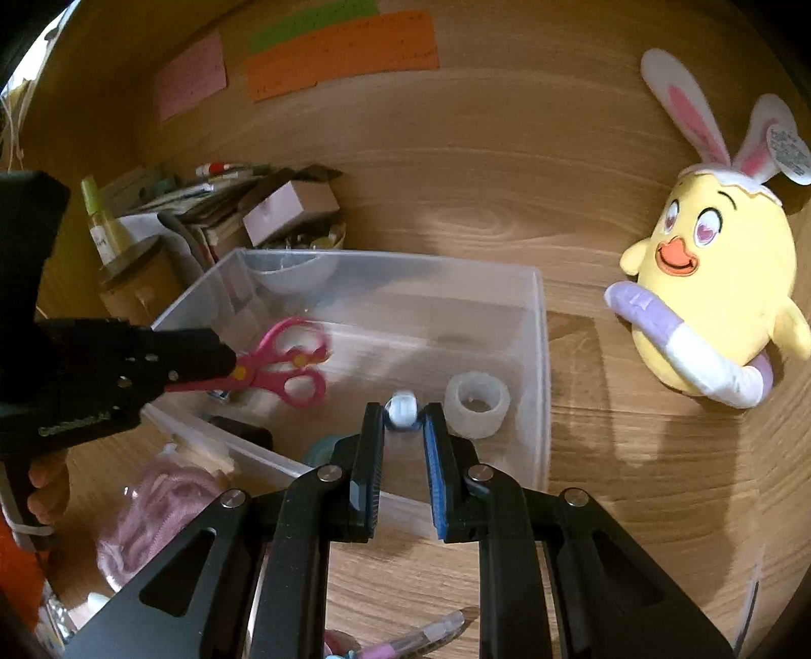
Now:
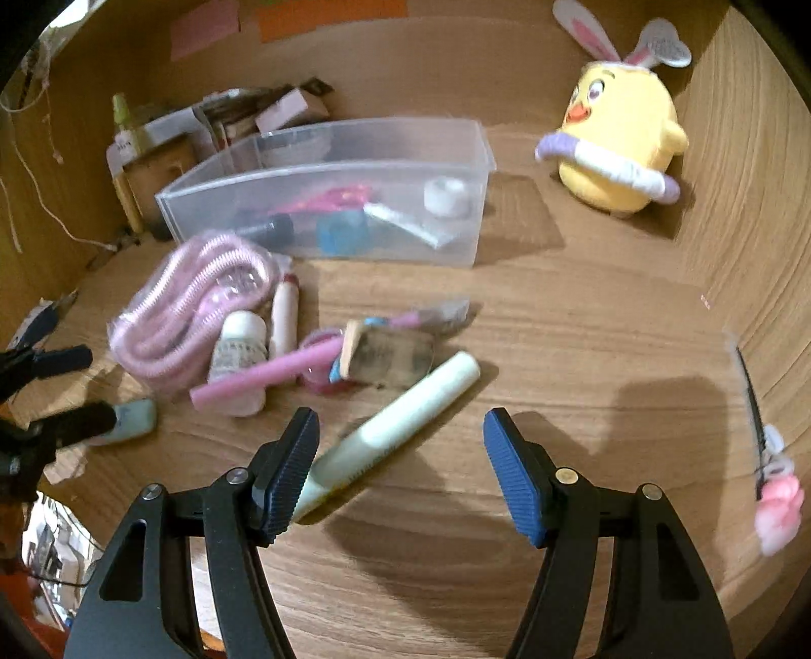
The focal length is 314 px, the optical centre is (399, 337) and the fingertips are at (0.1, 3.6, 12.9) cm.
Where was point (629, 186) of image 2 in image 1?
[724, 403]
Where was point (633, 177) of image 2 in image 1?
[732, 397]
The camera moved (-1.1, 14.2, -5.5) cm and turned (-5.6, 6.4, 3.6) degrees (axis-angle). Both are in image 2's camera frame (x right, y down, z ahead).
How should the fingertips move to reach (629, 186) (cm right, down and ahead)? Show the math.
In image 1: (724, 403)
Lens distortion: too large to triangulate
Depth by eye ≈ 18.8 cm
Right of the camera ≈ 19.4 cm
Down from the camera ≈ -12.7 cm
From the fingertips = (right, down, depth) - fingertips = (19.4, -12.7, 18.8) - (0.1, 3.6, 12.9) = (19.3, -16.3, 5.9) cm
Between the fingers? no
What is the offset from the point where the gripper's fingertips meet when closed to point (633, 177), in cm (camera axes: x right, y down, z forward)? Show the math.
In image 1: (732, 397)
Lens distortion: too large to triangulate
Depth by eye ≈ 18.2 cm
Right of the camera ≈ 19.7 cm
Down from the camera ≈ -13.4 cm
From the fingertips = (right, down, depth) - fingertips = (19.7, -13.4, 18.2) - (0.1, 3.6, 12.9) = (19.6, -17.0, 5.3) cm
Between the fingers? no
